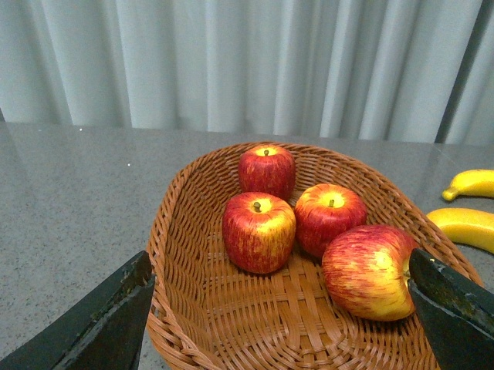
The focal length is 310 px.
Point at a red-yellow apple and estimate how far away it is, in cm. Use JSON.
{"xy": [328, 208], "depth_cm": 26.9}
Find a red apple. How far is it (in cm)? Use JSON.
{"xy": [258, 227], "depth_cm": 25.9}
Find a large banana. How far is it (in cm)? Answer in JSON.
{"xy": [472, 181], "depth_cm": 43.4}
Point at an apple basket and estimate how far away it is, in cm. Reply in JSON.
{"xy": [220, 316], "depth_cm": 24.7}
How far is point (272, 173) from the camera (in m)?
0.34
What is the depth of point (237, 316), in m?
0.25
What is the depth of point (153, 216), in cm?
38.7
